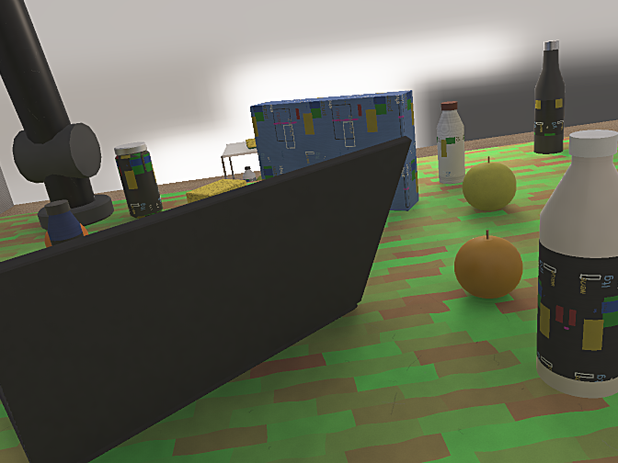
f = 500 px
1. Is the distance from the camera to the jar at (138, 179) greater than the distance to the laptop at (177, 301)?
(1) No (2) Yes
2
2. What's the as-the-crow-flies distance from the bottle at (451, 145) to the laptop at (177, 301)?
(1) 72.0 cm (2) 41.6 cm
1
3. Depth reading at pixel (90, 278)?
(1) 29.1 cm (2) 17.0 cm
1
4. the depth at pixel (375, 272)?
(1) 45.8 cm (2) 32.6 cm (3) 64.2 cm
3
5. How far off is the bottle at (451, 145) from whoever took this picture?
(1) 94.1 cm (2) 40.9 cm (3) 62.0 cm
1
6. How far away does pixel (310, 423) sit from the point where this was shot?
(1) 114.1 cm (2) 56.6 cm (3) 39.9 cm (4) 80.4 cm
3
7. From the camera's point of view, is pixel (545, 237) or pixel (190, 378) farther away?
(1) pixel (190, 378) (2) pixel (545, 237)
1
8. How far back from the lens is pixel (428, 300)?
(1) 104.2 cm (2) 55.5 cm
2
